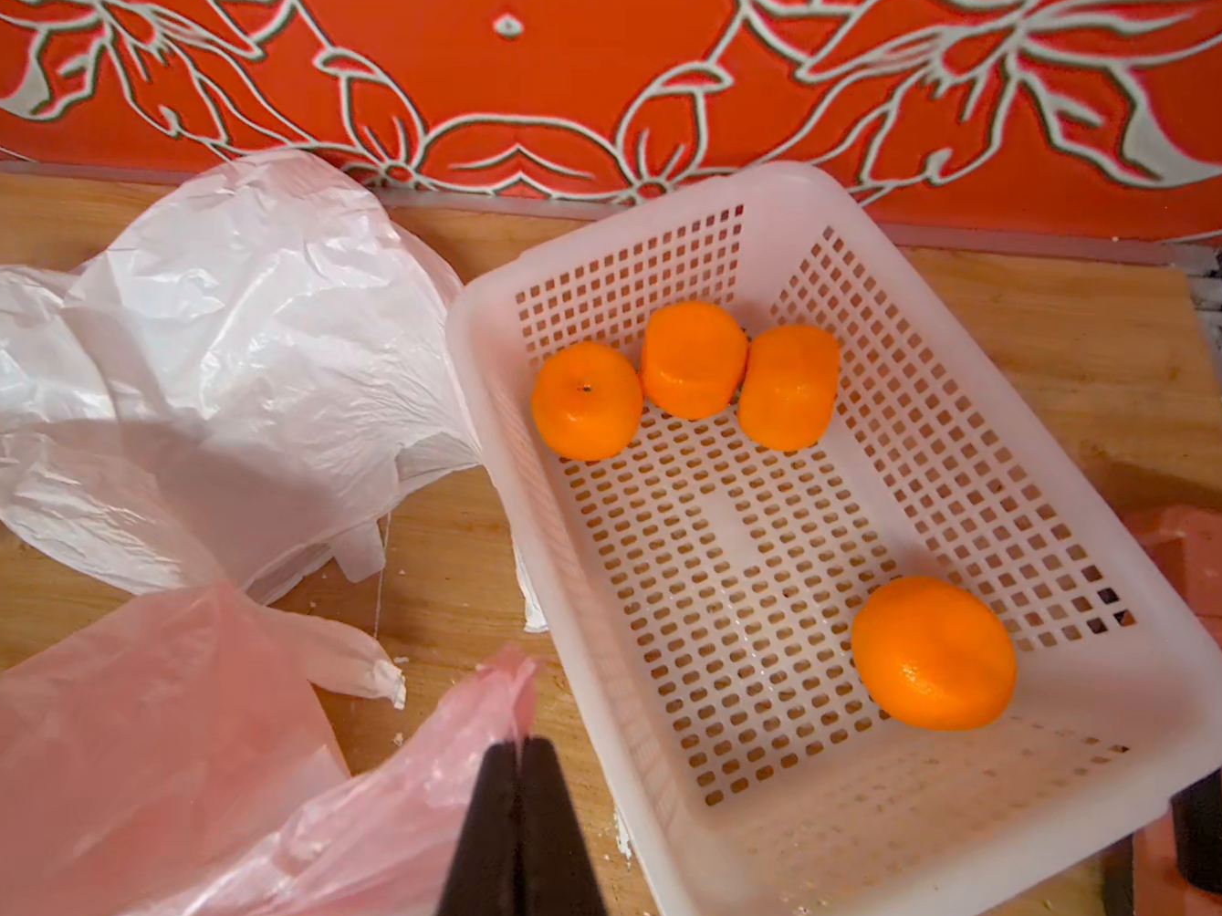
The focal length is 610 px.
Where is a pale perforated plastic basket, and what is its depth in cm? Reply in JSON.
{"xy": [829, 833], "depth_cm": 30.1}
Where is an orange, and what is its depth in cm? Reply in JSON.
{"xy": [933, 650], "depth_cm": 32.0}
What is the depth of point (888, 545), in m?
0.395
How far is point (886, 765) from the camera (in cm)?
33.3
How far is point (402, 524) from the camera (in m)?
0.436
